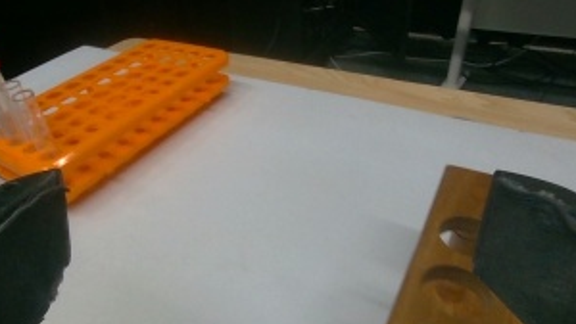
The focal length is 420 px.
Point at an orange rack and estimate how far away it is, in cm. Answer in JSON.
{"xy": [116, 108], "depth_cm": 37.3}
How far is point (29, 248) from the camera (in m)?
0.074
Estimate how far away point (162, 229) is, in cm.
31.0
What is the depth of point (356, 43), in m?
2.098
